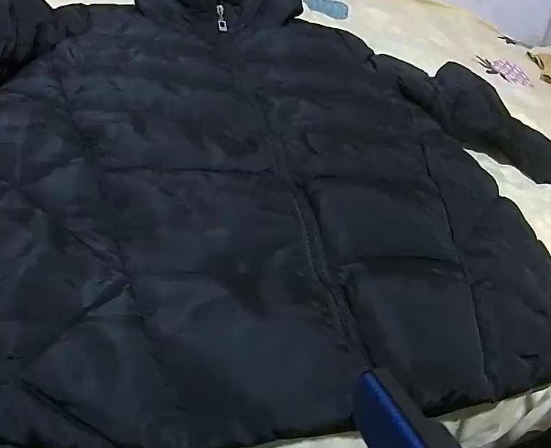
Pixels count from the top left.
black hooded puffer jacket in view = YES
the point at (x=543, y=317) z-depth = 276 mm
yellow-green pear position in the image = No yellow-green pear in this image
